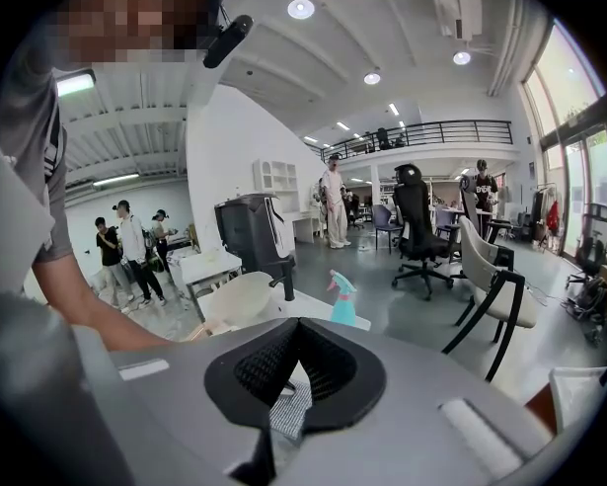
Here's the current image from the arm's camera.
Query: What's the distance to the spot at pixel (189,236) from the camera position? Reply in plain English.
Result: Estimated at 2.73 metres.
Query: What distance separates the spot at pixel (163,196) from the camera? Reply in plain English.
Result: It's about 3.28 metres away.
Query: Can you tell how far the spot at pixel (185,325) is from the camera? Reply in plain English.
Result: Maybe 1.43 metres.
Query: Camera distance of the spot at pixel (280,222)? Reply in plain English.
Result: Its depth is about 1.88 metres.
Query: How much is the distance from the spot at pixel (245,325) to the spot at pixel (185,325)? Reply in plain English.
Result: Best guess: 1.68 metres.
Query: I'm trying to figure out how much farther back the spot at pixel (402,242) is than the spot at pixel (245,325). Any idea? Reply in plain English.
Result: 0.84 metres, approximately.
